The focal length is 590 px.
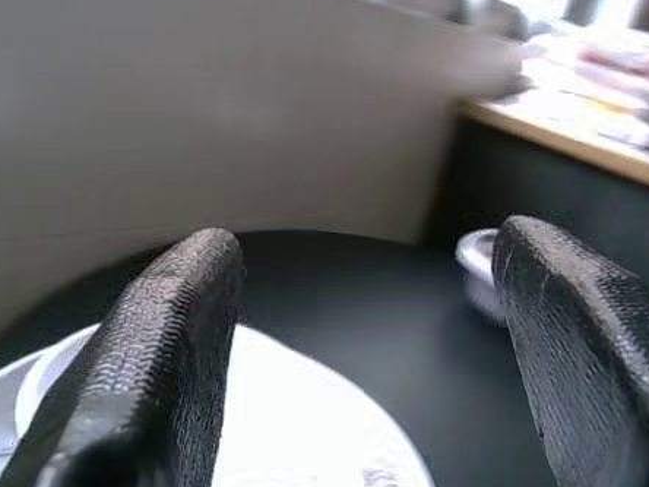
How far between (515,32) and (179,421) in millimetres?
1000

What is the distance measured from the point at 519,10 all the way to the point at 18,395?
91.5 cm

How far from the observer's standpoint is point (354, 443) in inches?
12.02

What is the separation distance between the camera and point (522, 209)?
755 mm

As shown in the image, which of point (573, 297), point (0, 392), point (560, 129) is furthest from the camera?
point (560, 129)

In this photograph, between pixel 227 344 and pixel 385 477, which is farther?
pixel 385 477

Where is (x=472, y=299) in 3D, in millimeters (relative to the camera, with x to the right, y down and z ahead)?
(151, 56, 610)

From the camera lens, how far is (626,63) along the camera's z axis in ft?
2.50

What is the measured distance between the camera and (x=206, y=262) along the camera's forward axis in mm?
84

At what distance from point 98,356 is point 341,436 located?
0.26m

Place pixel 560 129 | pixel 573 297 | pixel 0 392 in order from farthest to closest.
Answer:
pixel 560 129 → pixel 0 392 → pixel 573 297

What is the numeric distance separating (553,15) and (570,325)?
1.05m

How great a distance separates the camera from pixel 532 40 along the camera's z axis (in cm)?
85.0

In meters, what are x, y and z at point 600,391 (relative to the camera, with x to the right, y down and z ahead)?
(0.030, 0.016, 0.067)

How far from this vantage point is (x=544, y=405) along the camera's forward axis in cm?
8.3

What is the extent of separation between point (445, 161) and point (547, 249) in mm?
760

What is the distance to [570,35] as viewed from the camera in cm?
82.0

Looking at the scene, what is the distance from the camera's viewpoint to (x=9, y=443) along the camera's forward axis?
0.27 m

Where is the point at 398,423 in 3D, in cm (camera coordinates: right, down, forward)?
(4.7, 11.3, 38.5)

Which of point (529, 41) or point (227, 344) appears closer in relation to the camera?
point (227, 344)

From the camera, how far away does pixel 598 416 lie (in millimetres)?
68

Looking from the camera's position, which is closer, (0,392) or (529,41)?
(0,392)

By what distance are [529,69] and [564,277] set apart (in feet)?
2.74
